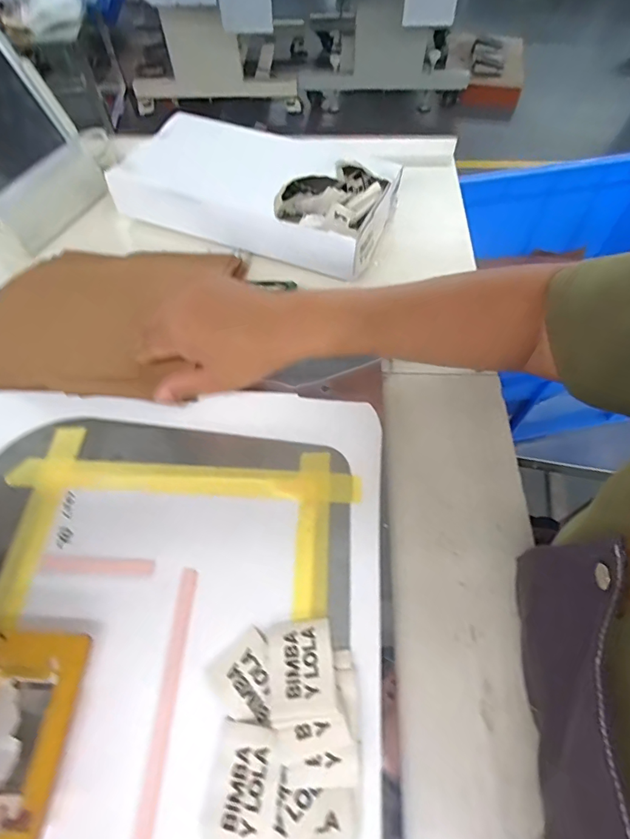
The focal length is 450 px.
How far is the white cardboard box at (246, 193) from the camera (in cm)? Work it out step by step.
Endpoints: (108, 170), (376, 247)
Physical size ≈ 32.7 cm
Size in pixels = sqrt((376 - 108)^2 + (247 - 170)^2) = 279 px
Depth = focal length * physical size / size in pixels = 450 * 32.7 / 279 = 52.7 cm
